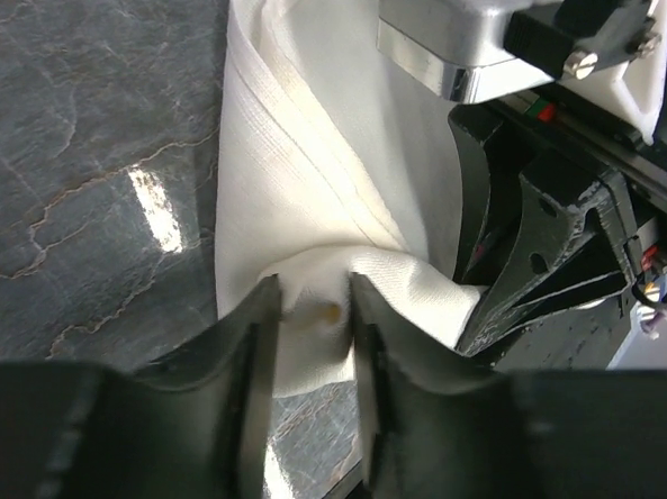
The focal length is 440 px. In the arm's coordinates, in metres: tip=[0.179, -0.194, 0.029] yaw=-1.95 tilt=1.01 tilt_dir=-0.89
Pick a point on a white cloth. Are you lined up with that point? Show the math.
White cloth: pixel (339, 172)
Going straight down, the gripper lands at: (314, 285)
Offset right in the image ≈ 0.017 m
Offset up in the image ≈ 0.040 m
Image right, in the arm's axes = (cos(yaw), sin(yaw)) = (cos(-1.95), sin(-1.95)) = (-0.370, -0.929)
Image up, in the arm's axes = (-sin(yaw), cos(yaw)) = (0.929, -0.370)
Move = offset right × image right + offset up × image up = 0.017 × (-0.370, -0.929) + 0.040 × (0.929, -0.370) = (0.031, -0.031) m
Target = tip + move = (0.179, -0.194) + (0.031, -0.031) = (0.210, -0.225) m
Distance to move = √(0.031² + (-0.031)²) = 0.044 m
Lined up (within 0.02 m)? 0.044 ≥ 0.02, so no
